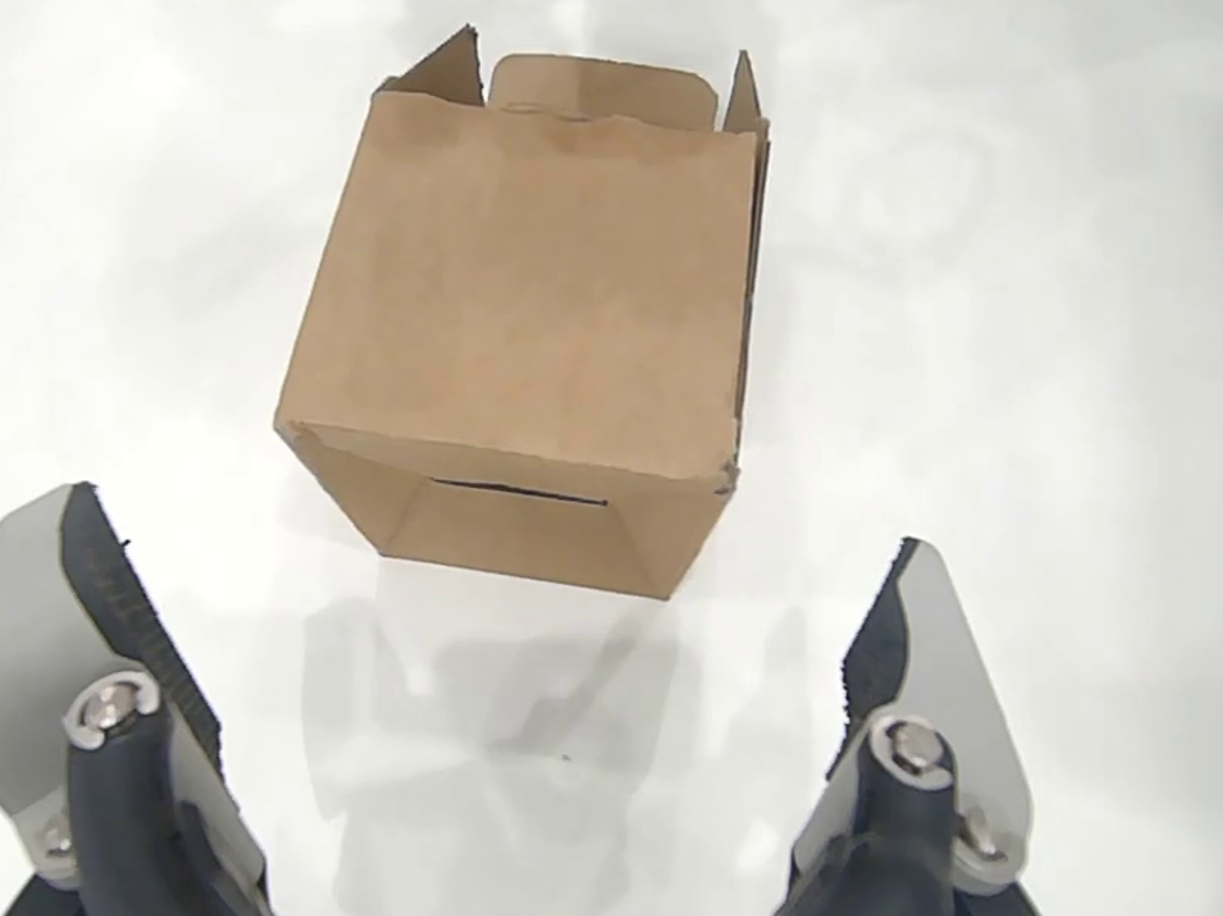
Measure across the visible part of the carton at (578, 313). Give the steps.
True size ≈ 8.0 cm
Opposite edges: (313, 287), (747, 331)
Size in the image = √((747 - 313)² + (331 - 287)²) = 436 px
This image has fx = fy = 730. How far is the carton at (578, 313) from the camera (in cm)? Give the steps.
Distance = focal length · true size / size in the image = 730 · 8.0 / 436 = 13.4 cm
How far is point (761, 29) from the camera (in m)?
0.264
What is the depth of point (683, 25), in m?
0.266
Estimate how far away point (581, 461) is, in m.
0.122
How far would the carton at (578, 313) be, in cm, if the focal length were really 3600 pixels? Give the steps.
Distance = focal length · true size / size in the image = 3600 · 8.0 / 436 = 66.1 cm
